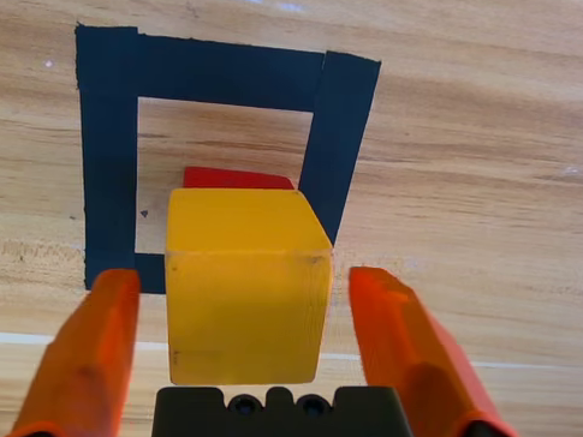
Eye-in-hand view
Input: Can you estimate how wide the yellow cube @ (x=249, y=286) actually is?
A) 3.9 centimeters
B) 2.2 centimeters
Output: A
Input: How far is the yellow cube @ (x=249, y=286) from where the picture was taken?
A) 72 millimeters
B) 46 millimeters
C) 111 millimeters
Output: C
